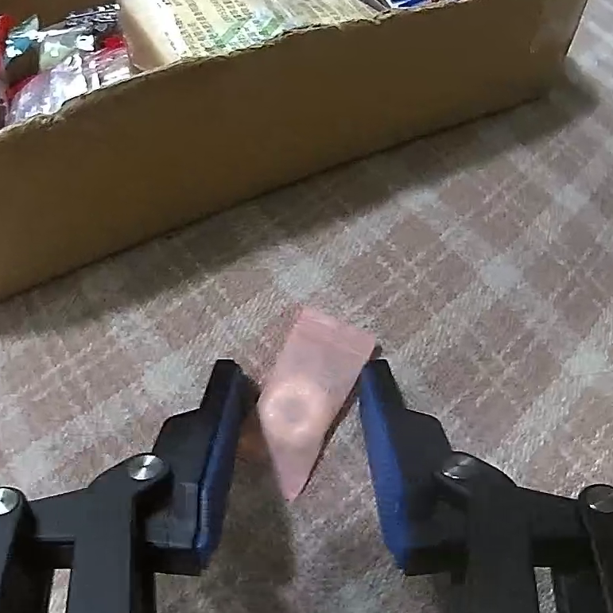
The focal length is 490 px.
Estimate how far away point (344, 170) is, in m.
0.167
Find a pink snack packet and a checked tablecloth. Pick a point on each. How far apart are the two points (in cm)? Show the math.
Pink snack packet: pixel (307, 420), depth ~ 12.0 cm
Checked tablecloth: pixel (470, 261), depth ~ 14.8 cm
Difference in the image plane ~ 6.5 cm
Depth difference = 14.8 - 12.0 = 2.8 cm
Total distance = sqrt(difference in the image plane**2 + depth difference**2) = sqrt(6.5**2 + 2.8**2) = 7.1 cm
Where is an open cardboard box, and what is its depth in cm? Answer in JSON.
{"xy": [231, 133], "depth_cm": 12.5}
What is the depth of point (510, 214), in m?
0.158
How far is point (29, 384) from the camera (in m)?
0.124
